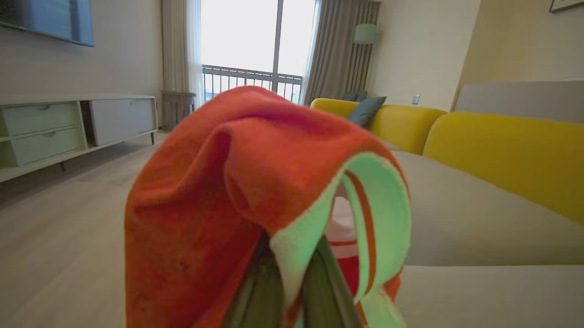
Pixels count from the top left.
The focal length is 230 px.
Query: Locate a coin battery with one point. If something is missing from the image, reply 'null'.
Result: null
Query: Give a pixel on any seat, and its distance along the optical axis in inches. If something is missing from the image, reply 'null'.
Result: (479, 219), 27 inches
